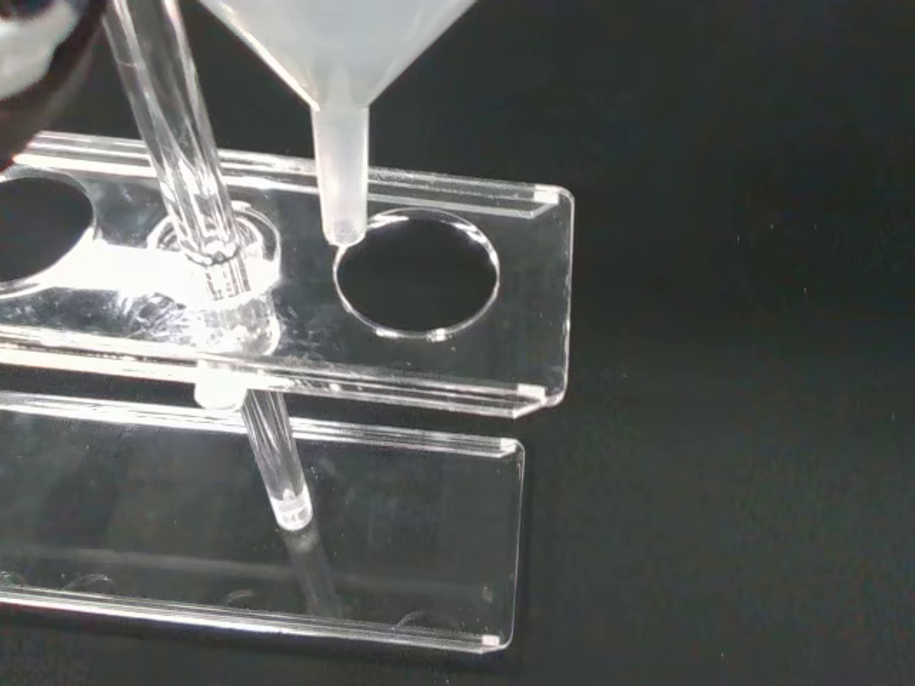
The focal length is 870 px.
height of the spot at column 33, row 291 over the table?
Measured up from the table, the spot at column 33, row 291 is at 0.178 m.
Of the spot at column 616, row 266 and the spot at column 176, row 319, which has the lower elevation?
Of the spot at column 616, row 266 and the spot at column 176, row 319, the spot at column 616, row 266 is lower.
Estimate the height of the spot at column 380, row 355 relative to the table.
The spot at column 380, row 355 is 0.177 m above the table.
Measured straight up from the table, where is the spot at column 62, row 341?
Relative to the table, the height of the spot at column 62, row 341 is 0.177 m.
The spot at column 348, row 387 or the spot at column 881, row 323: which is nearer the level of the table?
Of the spot at column 348, row 387 and the spot at column 881, row 323, the spot at column 881, row 323 is lower.
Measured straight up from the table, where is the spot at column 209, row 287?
Relative to the table, the height of the spot at column 209, row 287 is 0.178 m.
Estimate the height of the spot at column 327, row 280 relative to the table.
Relative to the table, the height of the spot at column 327, row 280 is 0.178 m.
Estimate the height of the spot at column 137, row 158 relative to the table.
Measured up from the table, the spot at column 137, row 158 is at 0.178 m.
